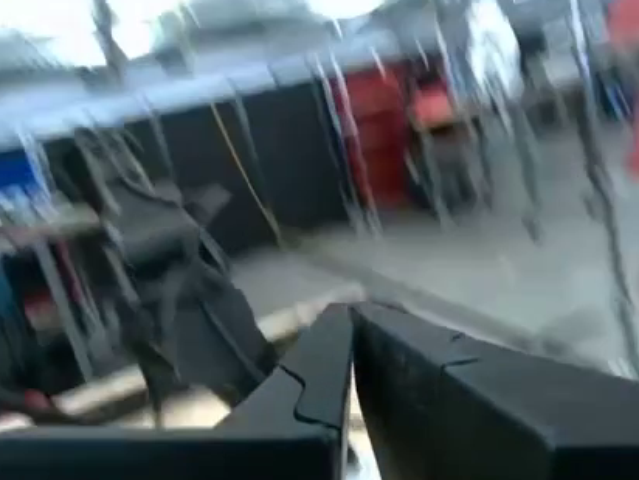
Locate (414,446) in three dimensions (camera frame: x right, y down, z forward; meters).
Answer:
(0.013, 0.028, 0.069)

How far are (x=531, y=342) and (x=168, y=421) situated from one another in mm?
1795

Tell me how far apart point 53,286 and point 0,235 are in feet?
1.108

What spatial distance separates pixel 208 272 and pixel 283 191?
426.5 centimetres

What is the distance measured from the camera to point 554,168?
12.819 ft

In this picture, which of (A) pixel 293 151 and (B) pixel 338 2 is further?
(A) pixel 293 151

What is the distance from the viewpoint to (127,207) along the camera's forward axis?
433 millimetres

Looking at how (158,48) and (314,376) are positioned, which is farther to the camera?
(158,48)

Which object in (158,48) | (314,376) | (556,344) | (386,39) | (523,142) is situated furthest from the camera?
(386,39)

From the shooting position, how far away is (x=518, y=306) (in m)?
2.462

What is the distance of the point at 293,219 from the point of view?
4697mm

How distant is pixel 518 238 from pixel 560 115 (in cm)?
121.3

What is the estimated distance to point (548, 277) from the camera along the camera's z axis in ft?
8.946

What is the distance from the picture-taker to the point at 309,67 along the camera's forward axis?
4.421 metres

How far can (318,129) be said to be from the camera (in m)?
4.662

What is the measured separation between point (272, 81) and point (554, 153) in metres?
2.372

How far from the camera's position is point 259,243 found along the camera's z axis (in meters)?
4.619

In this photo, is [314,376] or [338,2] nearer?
[314,376]

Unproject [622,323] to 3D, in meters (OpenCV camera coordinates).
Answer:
(0.867, 0.240, 1.470)

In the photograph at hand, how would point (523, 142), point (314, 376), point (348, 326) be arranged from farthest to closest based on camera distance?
point (523, 142) → point (348, 326) → point (314, 376)

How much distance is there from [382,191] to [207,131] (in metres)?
1.694

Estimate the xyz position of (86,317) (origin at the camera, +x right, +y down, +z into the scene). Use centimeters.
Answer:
(-119.0, 39.5, 251.1)

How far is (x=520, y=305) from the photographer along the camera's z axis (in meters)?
2.476
